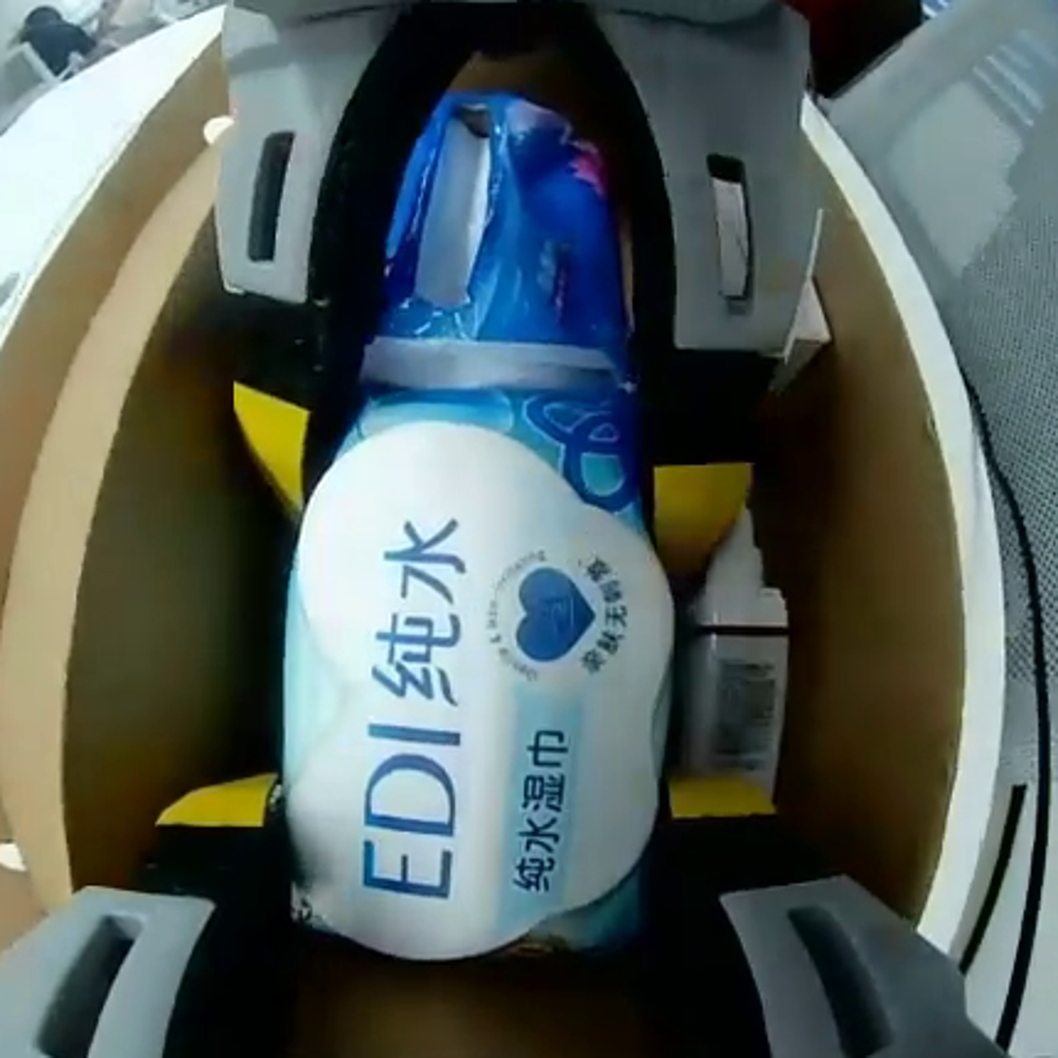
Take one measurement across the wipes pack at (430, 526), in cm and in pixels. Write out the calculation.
Actual size ≈ 6.7 cm
Edge pixels: (304, 524), (643, 532)
Apparent size = √((643 - 304)² + (532 - 524)²) = 339 px
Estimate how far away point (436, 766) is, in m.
0.086
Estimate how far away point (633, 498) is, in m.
0.100
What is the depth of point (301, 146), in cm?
6.8
